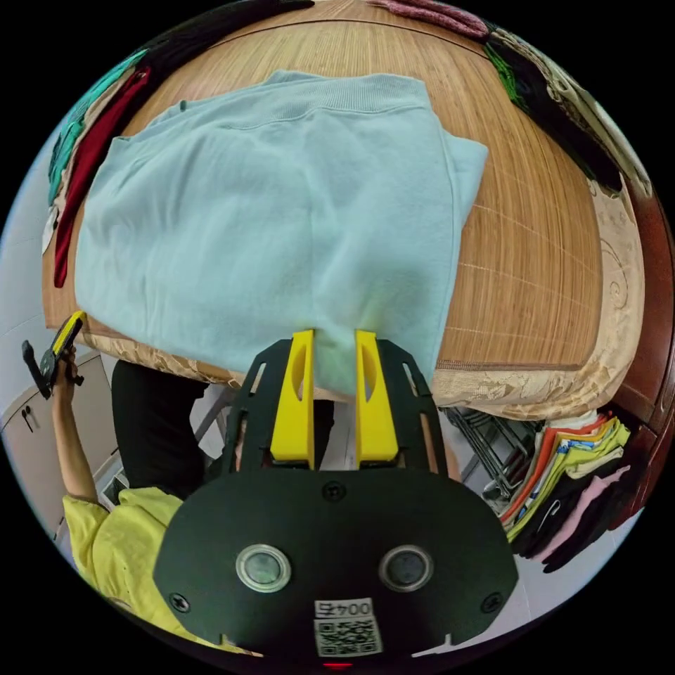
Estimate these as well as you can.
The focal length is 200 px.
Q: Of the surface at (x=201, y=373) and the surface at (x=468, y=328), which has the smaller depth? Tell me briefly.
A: The surface at (x=468, y=328) sits closer.
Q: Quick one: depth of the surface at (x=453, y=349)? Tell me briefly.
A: Approximately 255mm.
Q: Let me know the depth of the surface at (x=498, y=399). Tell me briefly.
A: Its depth is about 290mm.
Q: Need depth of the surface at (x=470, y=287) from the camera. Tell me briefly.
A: 230mm.
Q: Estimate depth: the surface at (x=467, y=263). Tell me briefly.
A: The surface at (x=467, y=263) sits about 221mm away.
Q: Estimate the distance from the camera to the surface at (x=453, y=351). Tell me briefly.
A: It's roughly 256mm from the lens.
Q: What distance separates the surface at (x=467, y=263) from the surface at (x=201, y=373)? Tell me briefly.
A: That's roughly 461mm.
